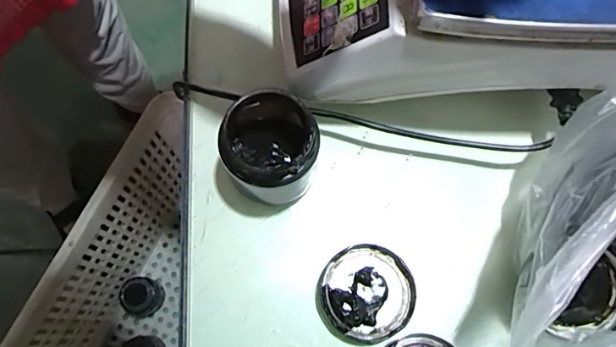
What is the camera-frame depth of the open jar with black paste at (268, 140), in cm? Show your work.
Opposite edges: (268, 89), (268, 204)
Actual size across the view ≈ 8.1 cm
Apparent size = 204 - 89 = 115 px
Focal length ≈ 480 px
Depth = focal length · actual size / apparent size = 480 · 8.1 / 115 = 33.8 cm
